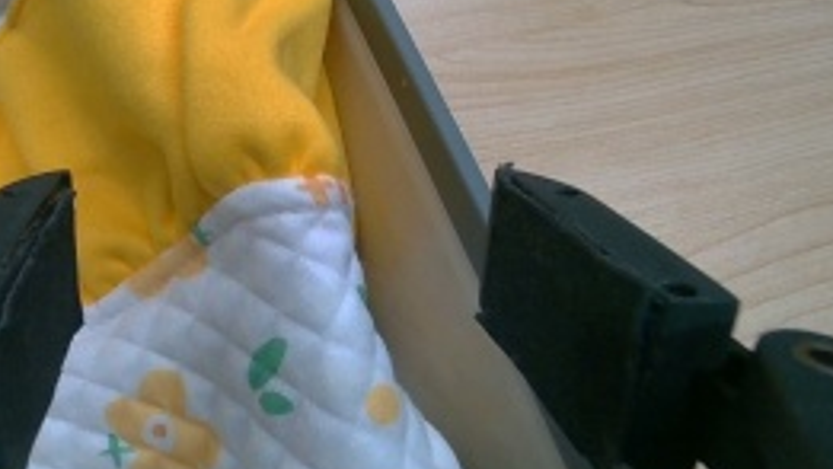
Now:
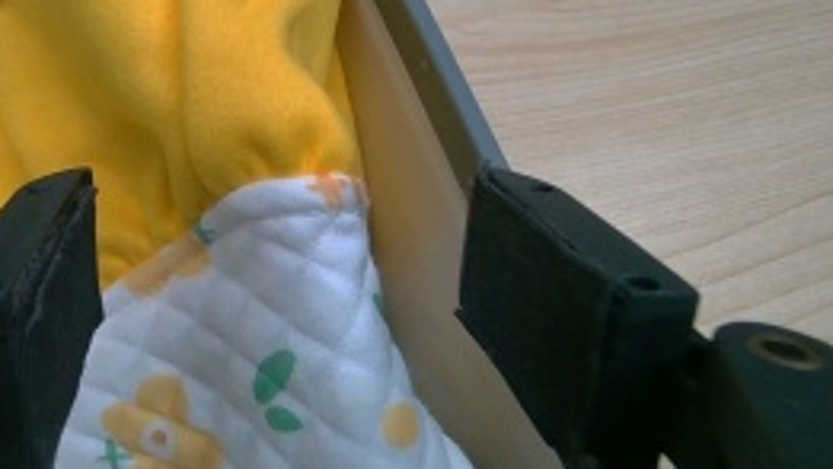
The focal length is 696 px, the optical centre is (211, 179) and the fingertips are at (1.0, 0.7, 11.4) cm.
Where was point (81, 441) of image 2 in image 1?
[84, 437]
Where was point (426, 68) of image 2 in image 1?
[406, 86]
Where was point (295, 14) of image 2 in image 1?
[285, 35]
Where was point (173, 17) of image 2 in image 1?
[175, 36]
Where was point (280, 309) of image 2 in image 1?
[273, 300]
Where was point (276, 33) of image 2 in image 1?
[268, 50]
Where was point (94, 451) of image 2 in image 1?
[97, 446]
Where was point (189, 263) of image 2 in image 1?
[189, 264]
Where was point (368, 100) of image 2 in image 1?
[354, 114]
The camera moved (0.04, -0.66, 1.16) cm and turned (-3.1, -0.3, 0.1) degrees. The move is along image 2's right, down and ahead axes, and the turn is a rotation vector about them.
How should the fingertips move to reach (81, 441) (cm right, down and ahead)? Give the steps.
Same point in image 1: (84, 437)
Lens distortion: small
Corrected for the turn = (84, 437) rotated by (3.1, 0.3, -0.1) degrees = (90, 395)
Shift in y = 395 - 441 = -46 px
Pixels from centre = 395 - 179 = 216 px
Depth = (focal length * move down - pixels from centre * move ahead) / shift = (696 * (-0.66) - 216 * 1.16) / (-46) = (-459.36 - 250.56) / (-46) = -709.92 / (-46) = 15.4 cm
Right of the camera = (x - centre x) * depth / focal length = (81 - 211) * 15.4 / 696 = -2.9 cm
Down from the camera = (y - centre y) * depth / focal length = (441 - 179) * 15.4 / 696 = 5.8 cm
From the fingertips = (right, down, depth) - fingertips = (-2.9, 5.8, 15.4) - (1.0, 0.7, 11.4) = (-3.9, 5.1, 4.0) cm
Between the fingers? no
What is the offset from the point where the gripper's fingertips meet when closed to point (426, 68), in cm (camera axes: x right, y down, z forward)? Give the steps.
Same point in image 1: (406, 86)
Lens distortion: small
Corrected for the turn = (406, 86) rotated by (3.1, 0.3, -0.1) degrees = (411, 47)
Shift in y = 47 - 68 = -21 px
Pixels from centre = 47 - 179 = -132 px
Depth = (focal length * move down - pixels from centre * move ahead) / shift = (696 * (-0.66) - (-132) * 1.16) / (-21) = (-459.36 - (-153.12)) / (-21) = -306.24 / (-21) = 14.6 cm
Right of the camera = (x - centre x) * depth / focal length = (426 - 211) * 14.6 / 696 = 4.5 cm
Down from the camera = (y - centre y) * depth / focal length = (68 - 179) * 14.6 / 696 = -2.3 cm
From the fingertips = (right, down, depth) - fingertips = (4.5, -2.3, 14.6) - (1.0, 0.7, 11.4) = (3.5, -3.0, 3.2) cm
Between the fingers? no
